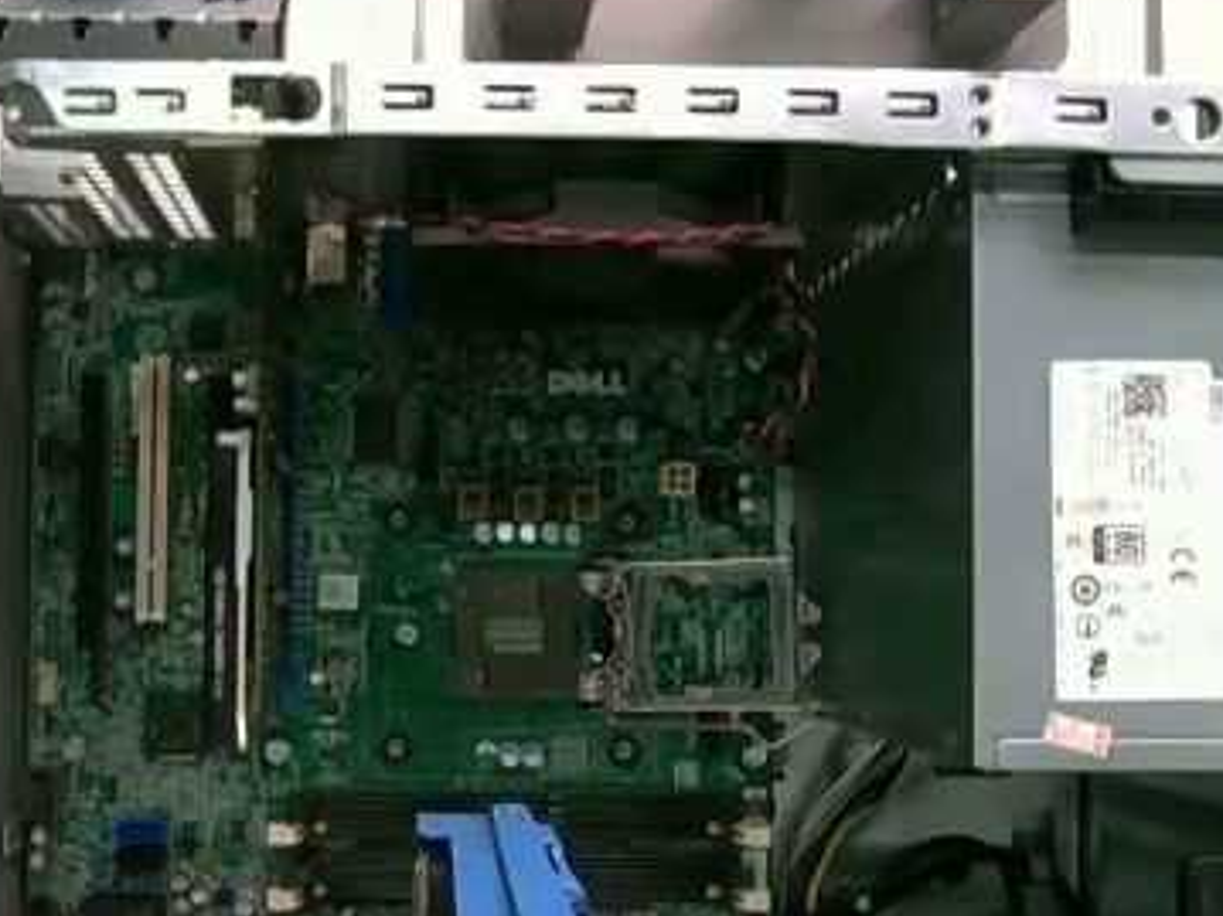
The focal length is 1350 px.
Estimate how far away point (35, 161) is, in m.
0.34
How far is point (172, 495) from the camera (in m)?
0.44
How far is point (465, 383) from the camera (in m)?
0.45
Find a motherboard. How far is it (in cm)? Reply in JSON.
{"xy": [376, 556], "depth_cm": 44.3}
